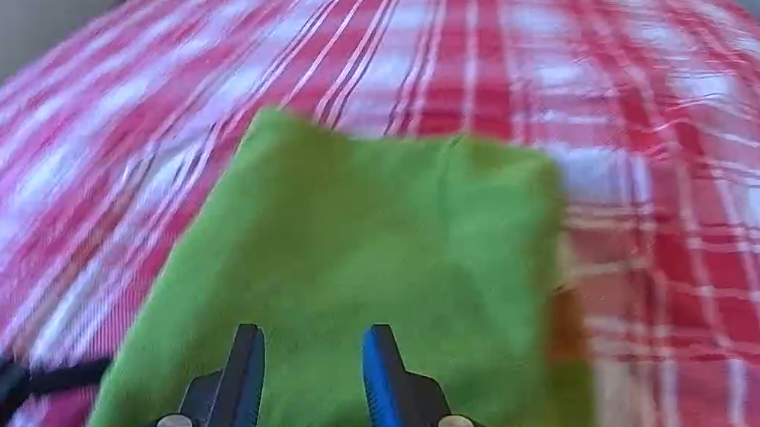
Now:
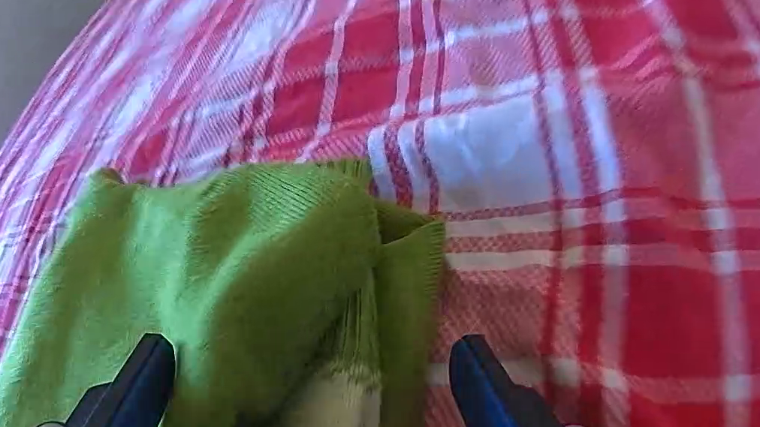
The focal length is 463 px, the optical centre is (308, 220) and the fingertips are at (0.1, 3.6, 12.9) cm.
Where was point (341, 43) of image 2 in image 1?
[472, 98]
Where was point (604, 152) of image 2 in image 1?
[642, 184]
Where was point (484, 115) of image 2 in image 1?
[584, 155]
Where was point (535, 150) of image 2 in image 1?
[609, 177]
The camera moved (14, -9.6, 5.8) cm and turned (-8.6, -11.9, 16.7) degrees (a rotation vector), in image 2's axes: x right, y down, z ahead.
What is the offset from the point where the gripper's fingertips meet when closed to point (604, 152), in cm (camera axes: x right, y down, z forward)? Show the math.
Same point in image 1: (642, 184)
Lens distortion: too large to triangulate
Estimated depth ≈ 11.8 cm
Right of the camera ≈ 9.0 cm
Down from the camera ≈ -2.0 cm
Offset = (right, down, depth) - fingertips = (9.0, -2.0, 11.8) - (0.1, 3.6, 12.9) = (8.9, -5.6, -1.1) cm
Between the fingers? no
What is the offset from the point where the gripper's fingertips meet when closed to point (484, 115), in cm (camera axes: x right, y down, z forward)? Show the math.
Same point in image 1: (584, 155)
Lens distortion: too large to triangulate
Estimated depth ≈ 15.2 cm
Right of the camera ≈ 6.2 cm
Down from the camera ≈ -3.7 cm
Offset = (right, down, depth) - fingertips = (6.2, -3.7, 15.2) - (0.1, 3.6, 12.9) = (6.1, -7.3, 2.3) cm
Between the fingers? no
